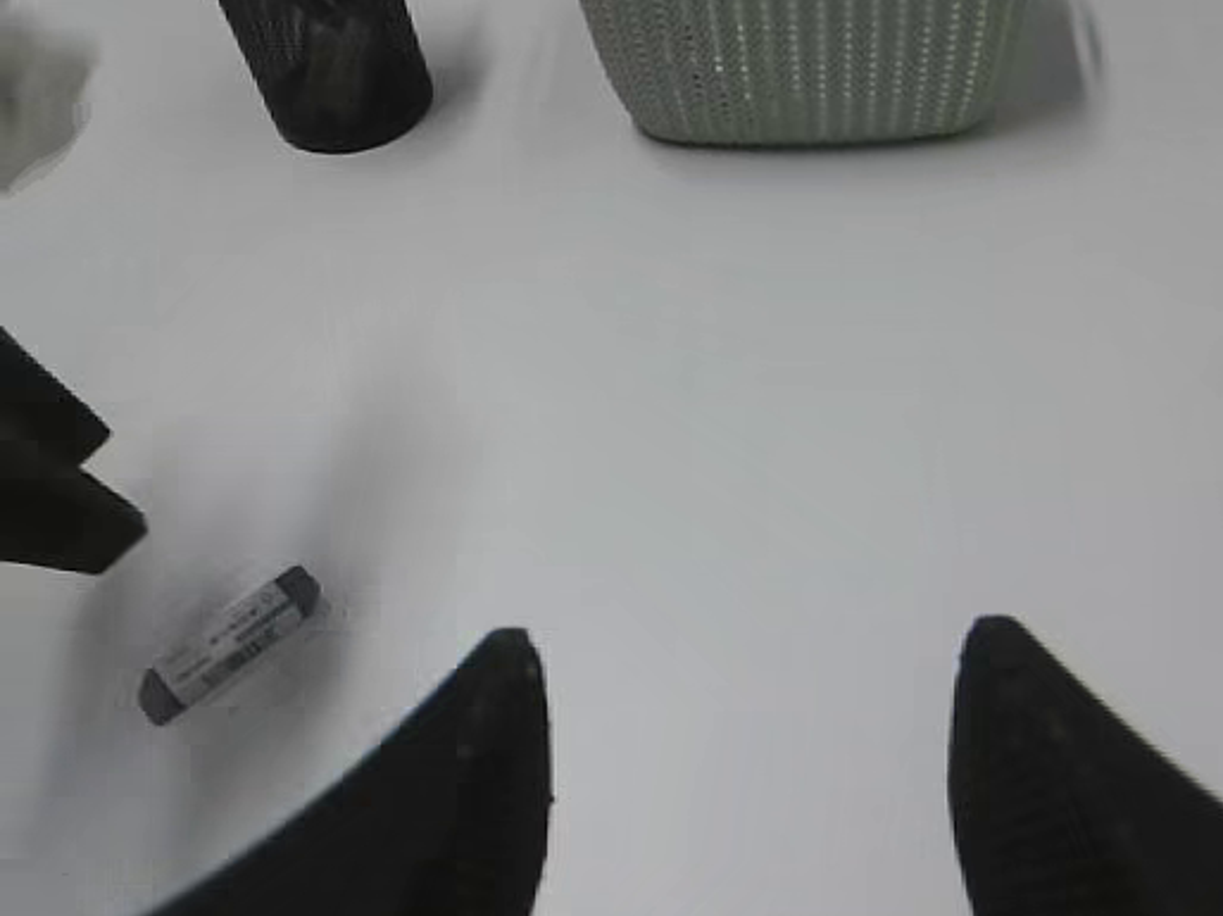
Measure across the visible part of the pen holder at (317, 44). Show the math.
Real size ≈ 7.3 cm
Edges: (246, 60), (406, 6)
Apparent size = sqrt((406 - 246)^2 + (60 - 6)^2) = 169 px
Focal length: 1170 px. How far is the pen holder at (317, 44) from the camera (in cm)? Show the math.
Depth = focal length * real size / apparent size = 1170 * 7.3 / 169 = 50.5 cm
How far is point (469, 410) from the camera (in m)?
0.439
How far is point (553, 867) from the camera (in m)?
0.334
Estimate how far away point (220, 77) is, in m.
0.580
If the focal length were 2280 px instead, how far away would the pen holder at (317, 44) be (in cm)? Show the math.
Depth = focal length * real size / apparent size = 2280 * 7.3 / 169 = 98.5 cm
